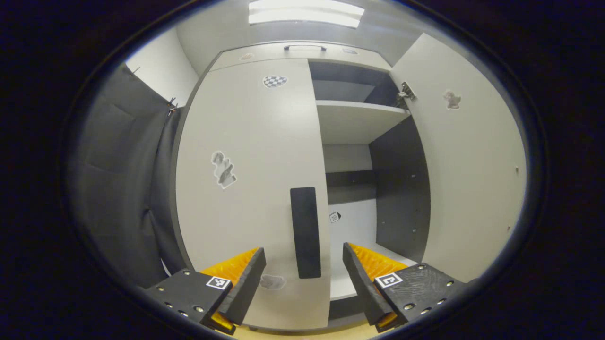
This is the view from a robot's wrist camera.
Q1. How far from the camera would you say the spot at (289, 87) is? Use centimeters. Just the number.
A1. 24.8

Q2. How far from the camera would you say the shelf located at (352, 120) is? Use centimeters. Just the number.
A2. 34.5

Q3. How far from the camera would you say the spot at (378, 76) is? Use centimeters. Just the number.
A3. 32.5

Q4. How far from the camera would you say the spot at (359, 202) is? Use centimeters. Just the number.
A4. 52.3

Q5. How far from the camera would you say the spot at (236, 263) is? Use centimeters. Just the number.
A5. 9.9

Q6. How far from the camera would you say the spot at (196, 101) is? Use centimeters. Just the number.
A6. 23.3

